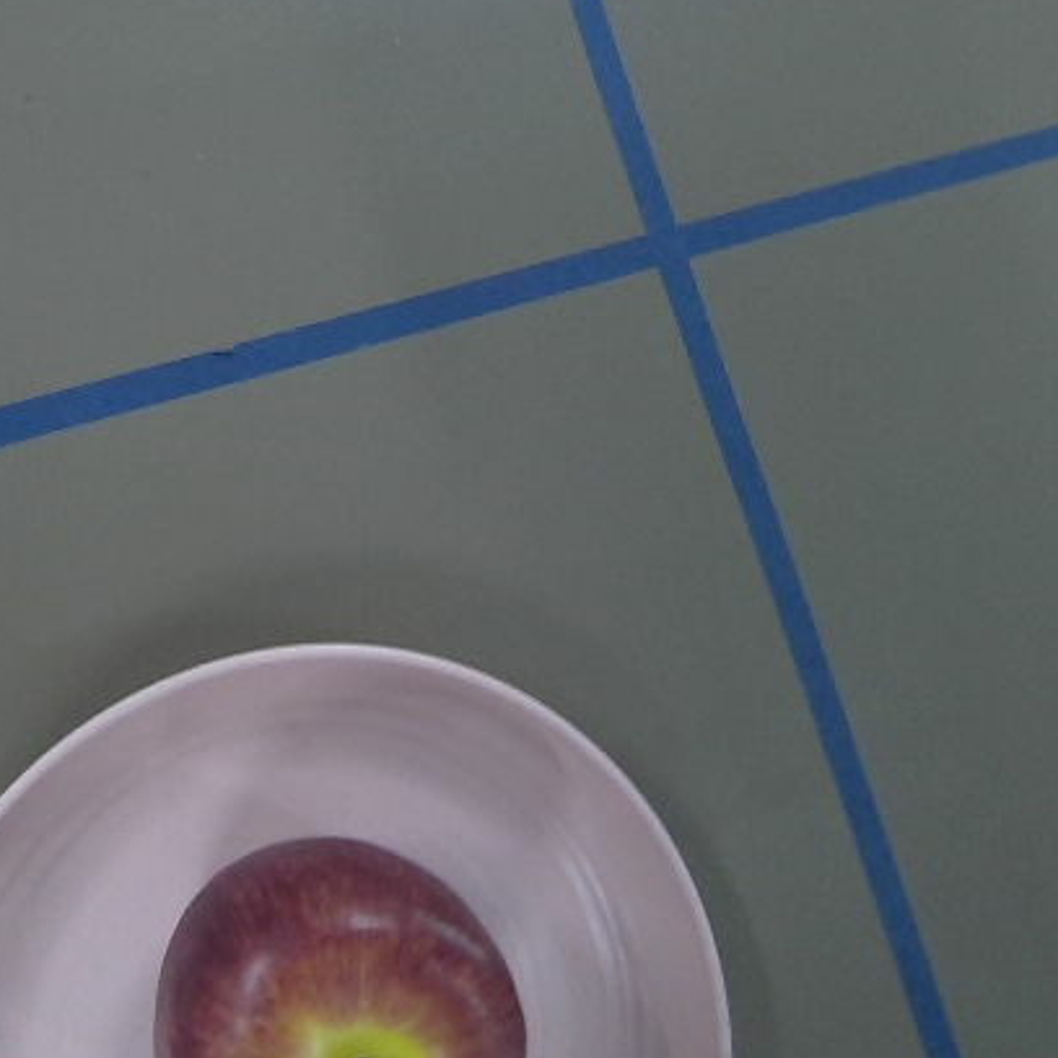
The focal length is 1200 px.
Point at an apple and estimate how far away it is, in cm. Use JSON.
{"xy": [320, 952], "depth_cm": 24.0}
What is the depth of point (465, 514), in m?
0.329
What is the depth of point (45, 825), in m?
0.280
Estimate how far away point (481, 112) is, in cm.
34.6
